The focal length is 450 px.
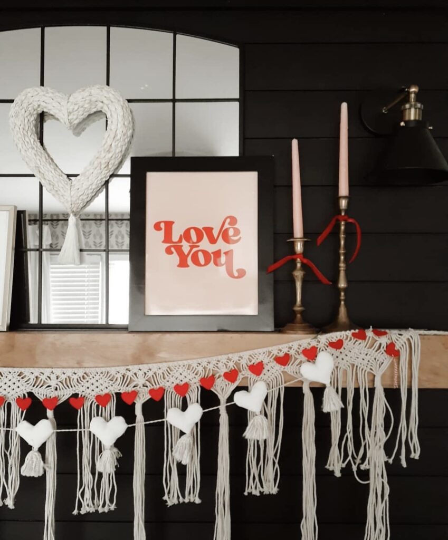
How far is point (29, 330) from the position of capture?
1303 millimetres

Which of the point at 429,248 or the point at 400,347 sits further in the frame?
the point at 429,248

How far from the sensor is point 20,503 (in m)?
1.34

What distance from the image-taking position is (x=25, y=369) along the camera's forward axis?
1111mm

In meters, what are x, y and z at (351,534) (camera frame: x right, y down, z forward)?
(0.37, 0.77, 1.32)

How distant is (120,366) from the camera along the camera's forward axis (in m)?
1.11

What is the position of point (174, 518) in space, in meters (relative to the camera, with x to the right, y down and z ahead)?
(-0.14, 0.73, 1.33)

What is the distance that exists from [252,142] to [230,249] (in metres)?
0.35

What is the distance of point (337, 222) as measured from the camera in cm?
132

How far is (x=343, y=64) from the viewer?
1339mm

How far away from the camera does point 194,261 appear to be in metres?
1.21

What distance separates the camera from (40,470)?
43.6 inches

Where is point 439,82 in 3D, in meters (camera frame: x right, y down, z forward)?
(0.63, -0.55, 1.33)

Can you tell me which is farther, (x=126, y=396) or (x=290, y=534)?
(x=290, y=534)

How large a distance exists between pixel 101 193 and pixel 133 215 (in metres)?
0.20

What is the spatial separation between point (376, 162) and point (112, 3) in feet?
2.95

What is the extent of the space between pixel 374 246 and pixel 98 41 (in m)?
1.03

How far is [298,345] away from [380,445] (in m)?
0.34

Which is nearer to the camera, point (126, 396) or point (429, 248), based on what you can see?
point (126, 396)

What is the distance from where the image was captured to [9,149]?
137 cm

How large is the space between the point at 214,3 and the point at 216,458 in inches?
52.6
